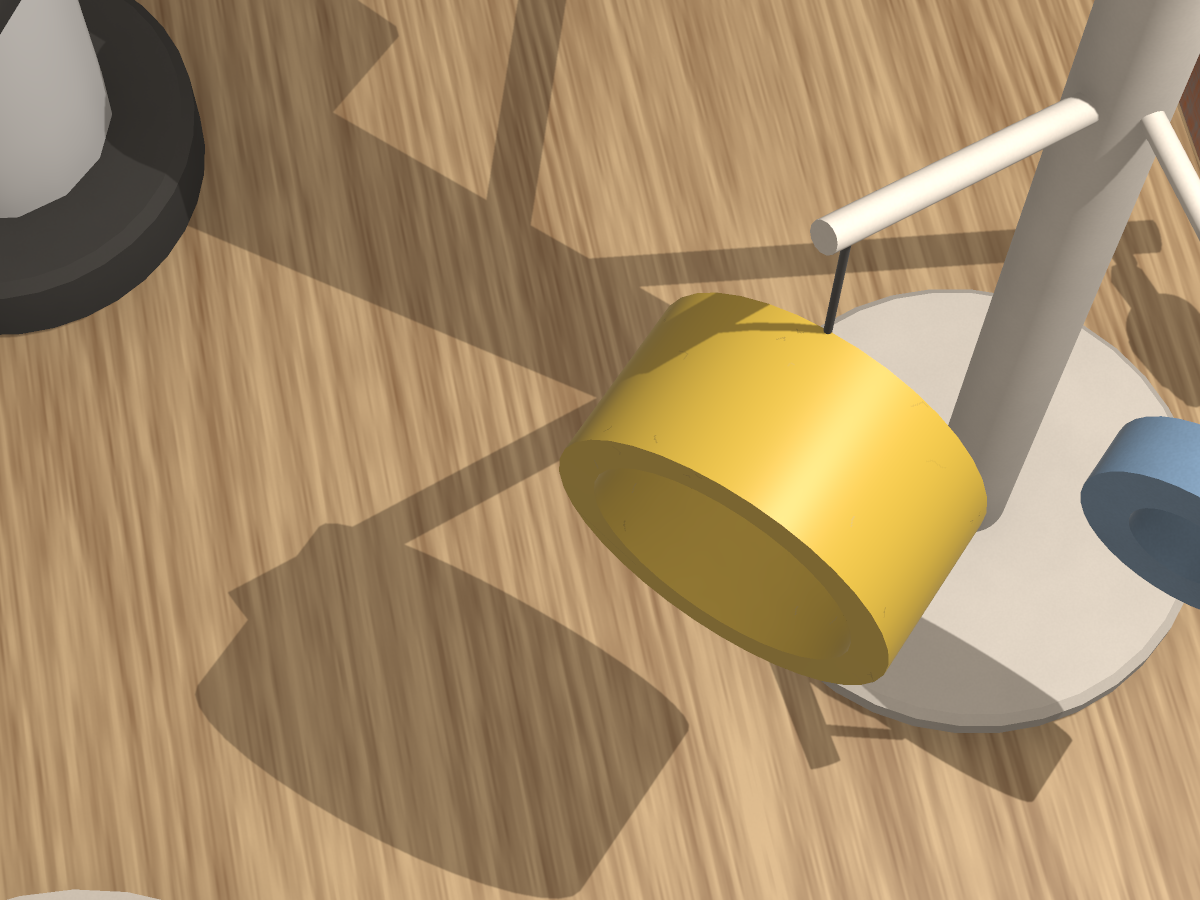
| the surface at x=965, y=565 observed depth | 81.0 cm |
| the surface at x=970, y=718 range from camera | 79.0 cm |
| camera depth of the surface at x=632, y=563 | 64.9 cm |
| distance the surface at x=965, y=565 to the surface at x=1063, y=381 | 7.7 cm |
| distance between the surface at x=1081, y=350 and the surface at x=679, y=882 | 23.0 cm |
